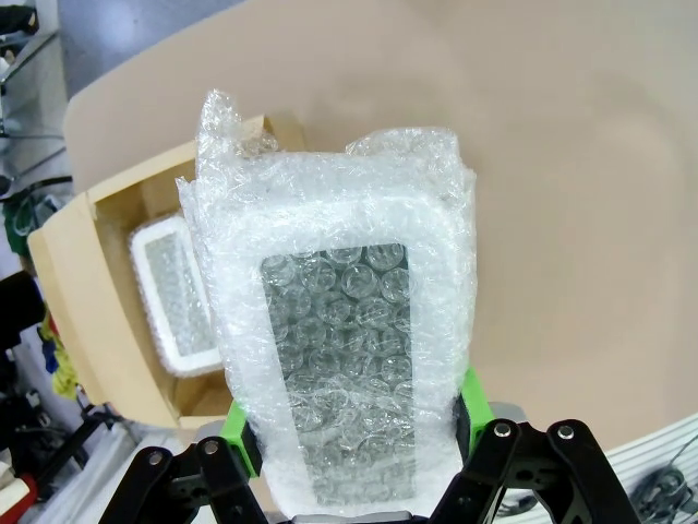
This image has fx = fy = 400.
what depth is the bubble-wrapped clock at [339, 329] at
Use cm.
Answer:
approx. 11.1 centimeters
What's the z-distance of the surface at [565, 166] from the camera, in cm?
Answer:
approx. 31.9 centimeters
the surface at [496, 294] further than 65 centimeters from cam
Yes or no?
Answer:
no
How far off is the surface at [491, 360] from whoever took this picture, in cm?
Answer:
approx. 38.0 centimeters
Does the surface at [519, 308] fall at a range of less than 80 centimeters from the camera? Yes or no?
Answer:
yes
